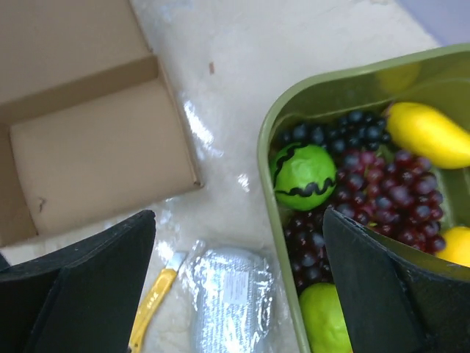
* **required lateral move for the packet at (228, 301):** left
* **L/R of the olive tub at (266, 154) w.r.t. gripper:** right
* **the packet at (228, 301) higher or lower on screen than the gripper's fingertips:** lower
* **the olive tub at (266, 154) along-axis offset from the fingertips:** 10 centimetres
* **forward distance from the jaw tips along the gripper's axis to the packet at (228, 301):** 3 centimetres
